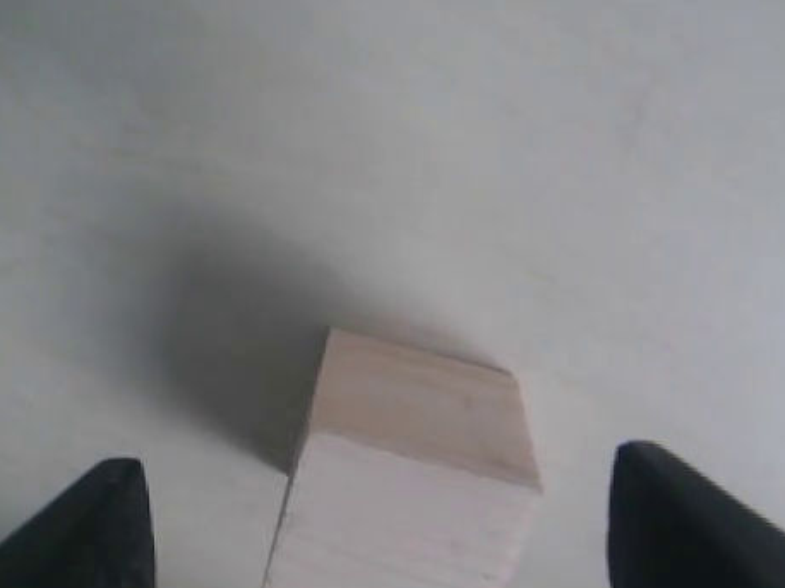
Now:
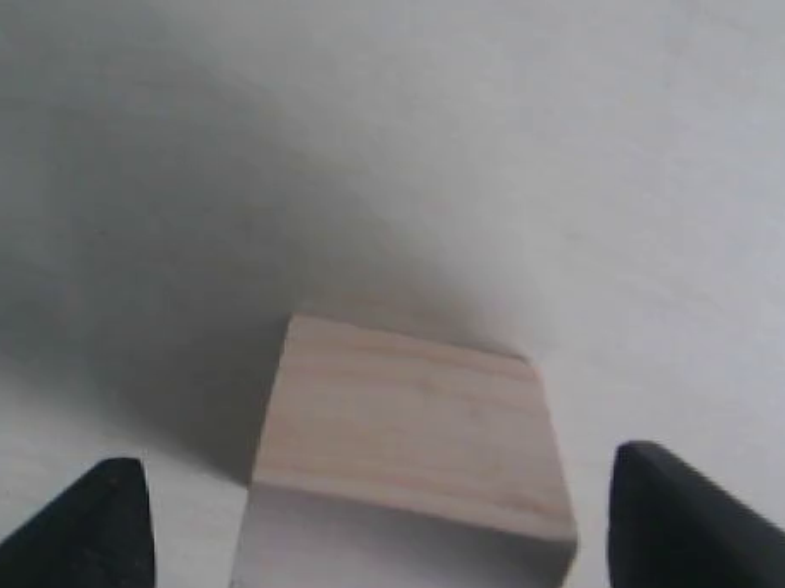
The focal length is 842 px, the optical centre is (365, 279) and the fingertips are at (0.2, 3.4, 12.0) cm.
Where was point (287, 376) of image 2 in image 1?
[329, 369]
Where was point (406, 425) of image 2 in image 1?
[417, 408]
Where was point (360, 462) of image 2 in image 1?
[386, 427]
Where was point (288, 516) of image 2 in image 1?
[334, 460]
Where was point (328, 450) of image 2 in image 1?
[362, 418]
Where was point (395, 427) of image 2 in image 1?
[409, 408]
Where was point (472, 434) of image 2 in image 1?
[466, 418]
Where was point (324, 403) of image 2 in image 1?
[358, 389]
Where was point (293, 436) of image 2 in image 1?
[336, 408]
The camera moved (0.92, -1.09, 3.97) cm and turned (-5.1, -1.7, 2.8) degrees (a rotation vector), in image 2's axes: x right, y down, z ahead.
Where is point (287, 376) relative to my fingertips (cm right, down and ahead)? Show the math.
Match in image 1: (329, 369)
Lens distortion: small
Corrected for the turn = (329, 369) rotated by (5.1, 1.7, -2.8) degrees = (357, 295)
Parallax in y = 295 - 376 = -81 px
Pixels from centre = 295 - 279 = 16 px
Depth = (focal length × move down - pixels from centre × move ahead) / parallax = (842 × (-1.09) - 16 × 3.97) / (-81) = (-917.78 - 63.52) / (-81) = -981.3 / (-81) = 12.1 cm
Right of the camera = (x - centre x) × depth / focal length = (287 - 365) × 12.1 / 842 = -1.1 cm
Down from the camera = (y - centre y) × depth / focal length = (376 - 279) × 12.1 / 842 = 1.4 cm
From the fingertips = (right, down, depth) - fingertips = (-1.1, 1.4, 12.1) - (0.2, 3.4, 12.0) = (-1.3, -2.0, 0.1) cm
Would closing now pinch that exact spot? maybe
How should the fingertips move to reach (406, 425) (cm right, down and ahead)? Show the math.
Match in image 1: (417, 408)
Lens distortion: small
Corrected for the turn = (417, 408) rotated by (5.1, 1.7, -2.8) degrees = (446, 329)
Parallax in y = 329 - 425 = -96 px
Pixels from centre = 329 - 279 = 50 px
Depth = (focal length × move down - pixels from centre × move ahead) / parallax = (842 × (-1.09) - 50 × 3.97) / (-96) = (-917.78 - 198.5) / (-96) = -1116.28 / (-96) = 11.6 cm
Right of the camera = (x - centre x) × depth / focal length = (406 - 365) × 11.6 / 842 = 0.6 cm
Down from the camera = (y - centre y) × depth / focal length = (425 - 279) × 11.6 / 842 = 2.0 cm
From the fingertips = (right, down, depth) - fingertips = (0.6, 2.0, 11.6) - (0.2, 3.4, 12.0) = (0.4, -1.4, -0.4) cm
Would closing now pinch that exact spot? maybe
